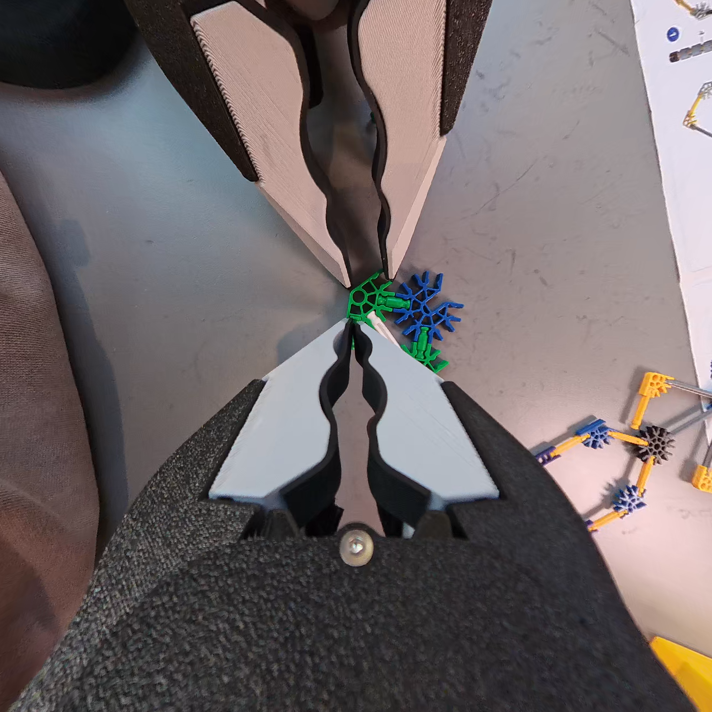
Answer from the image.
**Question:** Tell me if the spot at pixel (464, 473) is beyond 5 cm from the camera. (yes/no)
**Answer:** Yes

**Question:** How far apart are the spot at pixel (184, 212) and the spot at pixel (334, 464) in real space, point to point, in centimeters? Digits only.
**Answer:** 15

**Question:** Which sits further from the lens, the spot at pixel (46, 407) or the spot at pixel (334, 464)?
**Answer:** spot at pixel (46, 407)

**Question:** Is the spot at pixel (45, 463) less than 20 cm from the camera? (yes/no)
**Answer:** Yes

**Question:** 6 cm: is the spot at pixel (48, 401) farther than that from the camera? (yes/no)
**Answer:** Yes

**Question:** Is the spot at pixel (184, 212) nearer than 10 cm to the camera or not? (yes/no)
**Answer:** No

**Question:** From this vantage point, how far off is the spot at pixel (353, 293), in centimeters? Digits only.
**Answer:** 16

